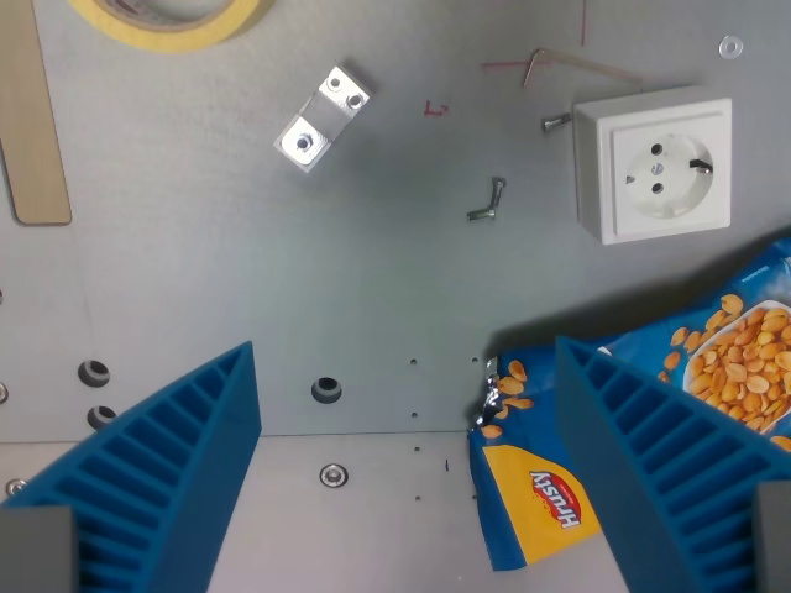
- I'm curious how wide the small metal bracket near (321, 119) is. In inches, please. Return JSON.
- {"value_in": 0.8}
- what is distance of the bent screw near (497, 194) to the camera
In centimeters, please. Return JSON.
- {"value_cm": 39.2}
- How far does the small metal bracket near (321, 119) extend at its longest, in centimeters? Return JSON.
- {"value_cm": 5.2}
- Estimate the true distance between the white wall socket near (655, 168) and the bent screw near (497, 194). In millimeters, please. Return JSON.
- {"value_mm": 78}
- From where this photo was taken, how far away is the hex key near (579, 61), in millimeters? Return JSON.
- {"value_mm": 370}
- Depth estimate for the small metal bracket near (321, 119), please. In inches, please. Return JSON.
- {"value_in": 14.1}
